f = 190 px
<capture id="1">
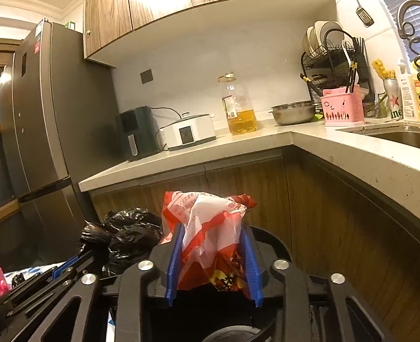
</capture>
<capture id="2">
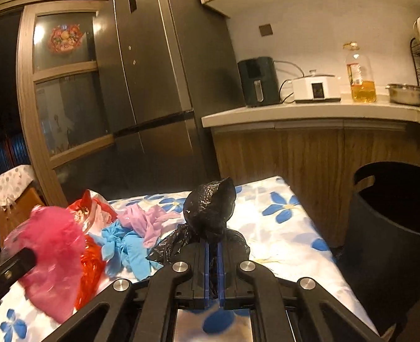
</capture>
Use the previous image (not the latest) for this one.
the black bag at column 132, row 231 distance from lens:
133 mm
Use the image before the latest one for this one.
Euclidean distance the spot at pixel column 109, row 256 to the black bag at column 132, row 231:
29 mm
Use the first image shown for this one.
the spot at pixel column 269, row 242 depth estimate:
235 mm
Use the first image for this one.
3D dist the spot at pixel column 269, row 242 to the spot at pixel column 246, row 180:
483 mm
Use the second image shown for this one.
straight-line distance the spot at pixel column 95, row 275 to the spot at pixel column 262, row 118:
768 mm
